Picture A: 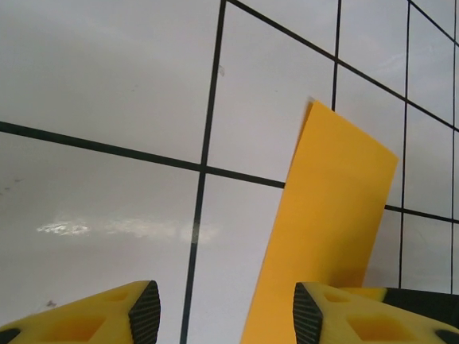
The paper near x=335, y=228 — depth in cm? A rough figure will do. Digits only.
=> 22
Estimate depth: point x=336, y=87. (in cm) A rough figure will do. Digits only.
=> 23
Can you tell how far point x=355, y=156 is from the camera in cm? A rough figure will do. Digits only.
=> 24
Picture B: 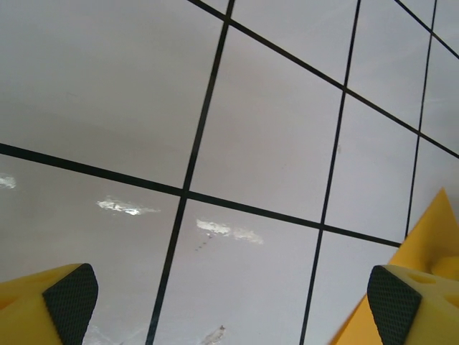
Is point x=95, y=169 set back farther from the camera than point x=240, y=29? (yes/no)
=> No.
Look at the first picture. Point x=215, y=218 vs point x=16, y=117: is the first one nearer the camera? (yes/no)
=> No.
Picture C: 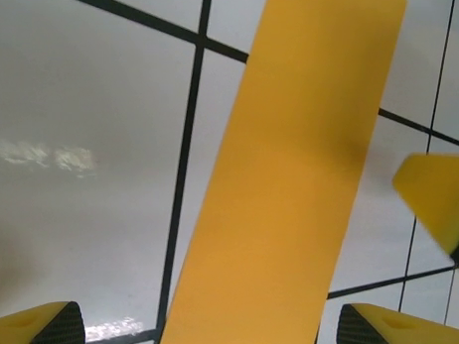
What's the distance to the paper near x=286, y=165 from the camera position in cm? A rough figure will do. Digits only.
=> 17
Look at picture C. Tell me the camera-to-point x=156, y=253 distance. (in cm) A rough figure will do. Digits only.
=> 13
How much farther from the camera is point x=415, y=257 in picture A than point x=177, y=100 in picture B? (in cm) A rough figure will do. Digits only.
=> 14
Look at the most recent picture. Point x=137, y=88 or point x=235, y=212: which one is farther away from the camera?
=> point x=235, y=212
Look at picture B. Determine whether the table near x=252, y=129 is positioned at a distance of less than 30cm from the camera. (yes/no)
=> Yes.
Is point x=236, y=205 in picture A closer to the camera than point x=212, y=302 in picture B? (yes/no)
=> No.
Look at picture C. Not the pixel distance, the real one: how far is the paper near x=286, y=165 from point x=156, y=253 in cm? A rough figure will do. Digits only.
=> 7
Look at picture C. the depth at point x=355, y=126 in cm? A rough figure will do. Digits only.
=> 20
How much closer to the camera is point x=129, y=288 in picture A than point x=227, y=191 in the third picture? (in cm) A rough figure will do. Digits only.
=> 6
